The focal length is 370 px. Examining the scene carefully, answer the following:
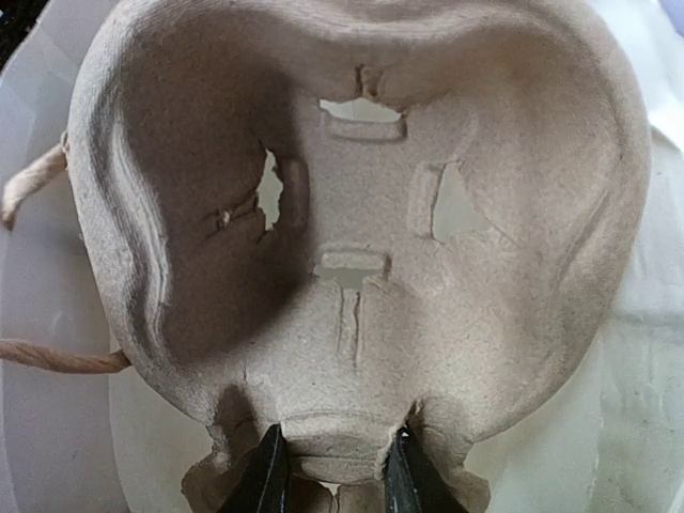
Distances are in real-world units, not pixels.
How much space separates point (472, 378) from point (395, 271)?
0.04 meters

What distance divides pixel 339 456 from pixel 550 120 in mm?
89

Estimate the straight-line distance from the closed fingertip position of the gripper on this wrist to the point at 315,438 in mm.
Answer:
18

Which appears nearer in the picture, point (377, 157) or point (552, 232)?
point (552, 232)

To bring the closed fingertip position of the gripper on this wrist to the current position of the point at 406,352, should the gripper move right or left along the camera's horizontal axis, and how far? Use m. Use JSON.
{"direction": "right", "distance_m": 0.017}

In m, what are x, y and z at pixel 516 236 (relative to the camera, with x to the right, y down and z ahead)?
(0.041, -0.004, 0.076)

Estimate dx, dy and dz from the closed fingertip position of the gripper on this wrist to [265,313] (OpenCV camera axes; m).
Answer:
(-0.019, -0.036, 0.002)

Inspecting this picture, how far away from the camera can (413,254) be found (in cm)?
10.0

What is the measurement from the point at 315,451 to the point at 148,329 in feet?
0.16

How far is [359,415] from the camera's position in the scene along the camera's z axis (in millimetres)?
79

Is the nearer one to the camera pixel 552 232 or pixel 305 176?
pixel 552 232

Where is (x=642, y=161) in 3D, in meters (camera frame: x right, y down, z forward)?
(0.054, -0.016, 0.047)

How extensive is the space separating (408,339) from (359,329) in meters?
0.01

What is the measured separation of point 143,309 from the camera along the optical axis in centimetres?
6.5

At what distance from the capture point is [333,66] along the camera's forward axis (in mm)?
65

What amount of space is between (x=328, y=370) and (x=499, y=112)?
0.07 meters

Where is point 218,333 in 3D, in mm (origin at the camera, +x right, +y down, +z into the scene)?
(-28, 19, 85)

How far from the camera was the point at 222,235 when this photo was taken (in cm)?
8.1

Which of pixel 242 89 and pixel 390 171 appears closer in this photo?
pixel 242 89

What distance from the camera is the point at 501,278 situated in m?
0.08

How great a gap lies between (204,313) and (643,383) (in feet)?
0.88

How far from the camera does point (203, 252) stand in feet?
0.25

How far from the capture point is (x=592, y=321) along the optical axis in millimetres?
62

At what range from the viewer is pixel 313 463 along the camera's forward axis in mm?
84
